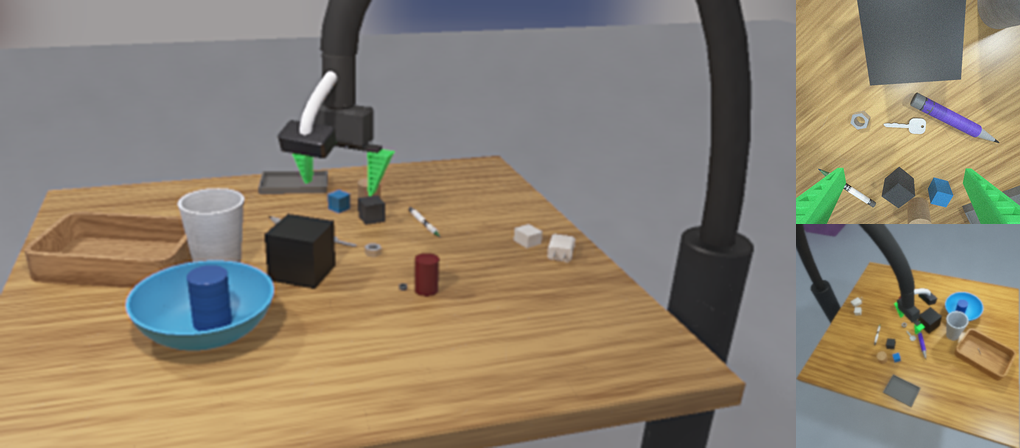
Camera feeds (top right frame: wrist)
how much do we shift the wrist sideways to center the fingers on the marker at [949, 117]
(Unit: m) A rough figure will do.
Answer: About 0.05 metres right, I think.
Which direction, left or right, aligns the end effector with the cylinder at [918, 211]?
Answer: Should be right.
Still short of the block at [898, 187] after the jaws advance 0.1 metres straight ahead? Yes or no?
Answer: No.
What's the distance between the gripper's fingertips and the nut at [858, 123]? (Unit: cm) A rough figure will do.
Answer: Around 9 centimetres to the nut at [858, 123].
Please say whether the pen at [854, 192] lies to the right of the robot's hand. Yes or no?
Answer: No.
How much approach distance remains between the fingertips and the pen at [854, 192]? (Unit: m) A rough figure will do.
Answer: 0.07 metres from the fingertips.
